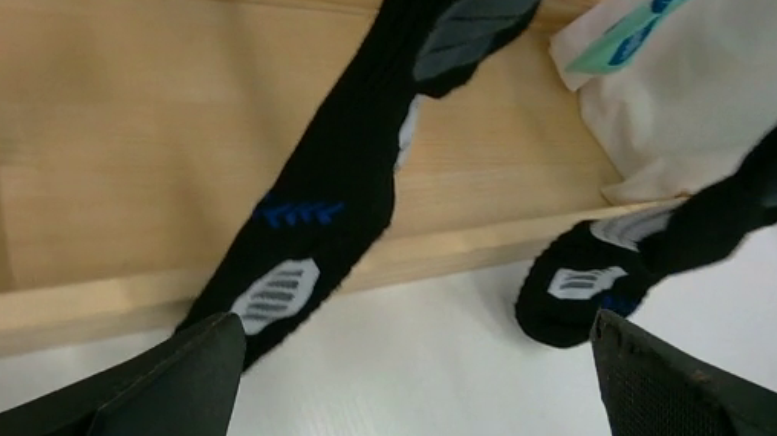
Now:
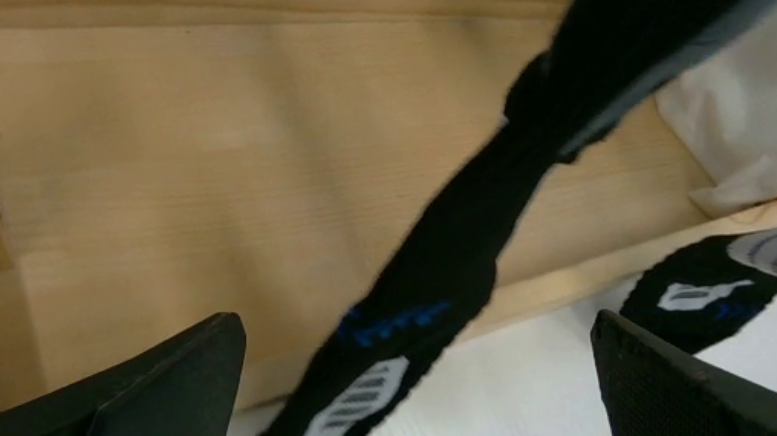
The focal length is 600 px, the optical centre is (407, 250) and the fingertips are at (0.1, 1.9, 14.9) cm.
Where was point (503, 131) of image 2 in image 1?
[370, 44]
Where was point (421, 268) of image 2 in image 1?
[314, 164]
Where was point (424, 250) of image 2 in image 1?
[315, 147]
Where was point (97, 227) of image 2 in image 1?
[68, 152]
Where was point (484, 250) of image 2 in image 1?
[376, 164]
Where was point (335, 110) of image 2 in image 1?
[286, 81]
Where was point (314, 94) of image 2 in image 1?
[269, 65]
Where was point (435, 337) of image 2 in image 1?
[338, 244]
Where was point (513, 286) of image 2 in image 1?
[419, 237]
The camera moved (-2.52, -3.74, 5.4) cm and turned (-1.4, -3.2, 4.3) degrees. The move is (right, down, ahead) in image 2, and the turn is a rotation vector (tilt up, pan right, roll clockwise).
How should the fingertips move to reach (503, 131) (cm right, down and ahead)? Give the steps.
Same point in image 1: (370, 44)
Lens distortion: small
Without the rotation = (370, 44) rotated by (1.4, 3.2, -4.3) degrees = (387, 30)
Disparity in x = 387 - 503 = -116 px
Pixels from centre = 387 - 407 = -20 px
Depth = (focal length · move right - pixels from centre · move ahead) / disparity = (600 · (-2.52) - (-20) · 5.4) / (-116) = (-1512 - (-108)) / (-116) = -1404 / (-116) = 12.1 cm
Right of the camera = (x - centre x) · depth / focal length = (503 - 407) · 12.1 / 600 = 1.9 cm
Down from the camera = (y - centre y) · depth / focal length = (131 - 250) · 12.1 / 600 = -2.4 cm
Offset = (right, down, depth) - fingertips = (1.9, -2.4, 12.1) - (0.1, 1.9, 14.9) = (1.8, -4.3, -2.8) cm
If I closed now, would that point be between the fingertips? no
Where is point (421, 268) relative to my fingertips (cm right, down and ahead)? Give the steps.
Same point in image 1: (314, 164)
Lens distortion: small
Without the rotation = (314, 164) rotated by (1.4, 3.2, -4.3) degrees = (341, 156)
Disparity in y = 156 - 268 = -112 px
Pixels from centre = 156 - 250 = -94 px
Depth = (focal length · move down - pixels from centre · move ahead) / disparity = (600 · (-3.74) - (-94) · 5.4) / (-112) = (-2244 - (-507.6)) / (-112) = -1736.4 / (-112) = 15.5 cm
Right of the camera = (x - centre x) · depth / focal length = (421 - 407) · 15.5 / 600 = 0.4 cm
Down from the camera = (y - centre y) · depth / focal length = (268 - 250) · 15.5 / 600 = 0.5 cm
Offset = (right, down, depth) - fingertips = (0.4, 0.5, 15.5) - (0.1, 1.9, 14.9) = (0.3, -1.4, 0.6) cm
If I closed now, would that point be between the fingertips? maybe
